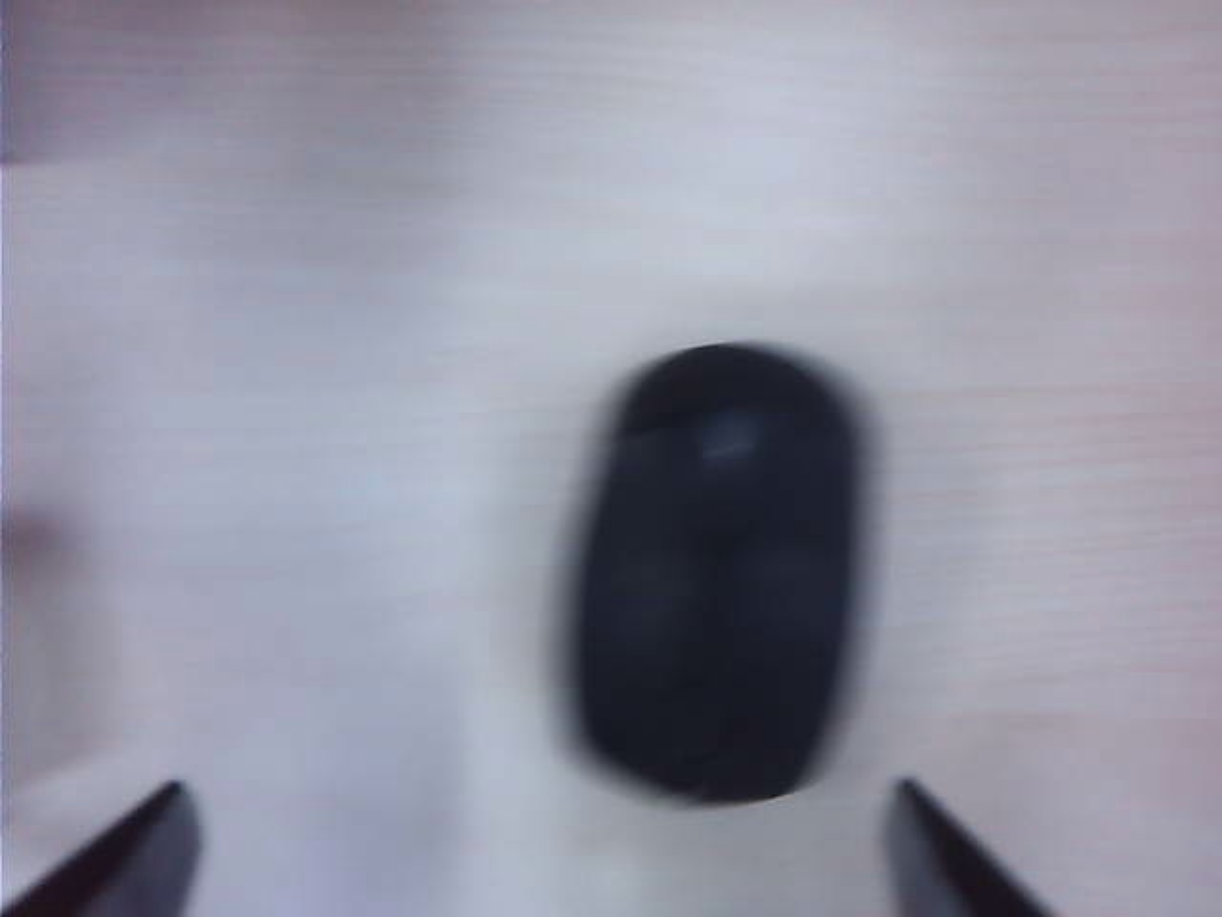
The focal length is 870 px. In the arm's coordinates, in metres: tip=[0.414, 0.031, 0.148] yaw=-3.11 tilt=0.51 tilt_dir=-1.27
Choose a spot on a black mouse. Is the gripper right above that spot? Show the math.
Black mouse: pixel (715, 572)
Where the gripper would land: (643, 612)
Error right in the picture: about 0.015 m
Error up in the picture: about 0.010 m
Picture right, in the arm's axes = (cos(yaw), sin(yaw)) = (cos(-3.11), sin(-3.11)) = (-1.000, -0.032)
Picture up, in the arm's axes = (-sin(yaw), cos(yaw)) = (0.032, -1.000)
Move = error right * picture right + error up * picture up = 0.015 * (-1.000, -0.032) + 0.010 * (0.032, -1.000) = (-0.015, -0.010) m
Goal = tip + move = (0.414, 0.031) + (-0.015, -0.010) = (0.399, 0.021) m
Distance to move = sqrt((-0.015)^2 + (-0.010)^2) = 0.018 m
Lined up (within 0.02 m)? 0.018 < 0.02, so yes
